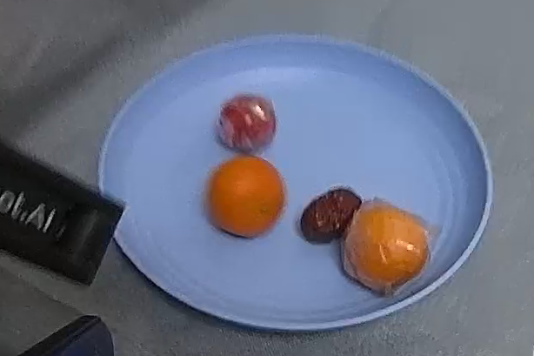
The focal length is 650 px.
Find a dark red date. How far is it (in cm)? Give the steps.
Pixel: (328, 215)
Opposite edges: (311, 242), (344, 187)
Apparent size = sqrt((344 - 311)**2 + (242 - 187)**2) = 64 px
Real size ~ 3.1 cm
Distance = focal length * real size / apparent size = 650 * 3.1 / 64 = 31.5 cm
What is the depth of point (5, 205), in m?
0.14
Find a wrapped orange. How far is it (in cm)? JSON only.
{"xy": [386, 245], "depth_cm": 28.6}
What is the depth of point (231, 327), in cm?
28.6
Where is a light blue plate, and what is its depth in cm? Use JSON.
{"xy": [417, 113], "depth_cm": 37.3}
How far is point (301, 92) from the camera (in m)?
0.39
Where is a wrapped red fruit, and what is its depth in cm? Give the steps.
Pixel: (248, 122)
Opposite edges: (218, 120), (276, 128)
Apparent size = sqrt((276 - 218)**2 + (128 - 120)**2) = 59 px
Real size ~ 3.1 cm
Distance = focal length * real size / apparent size = 650 * 3.1 / 59 = 34.2 cm
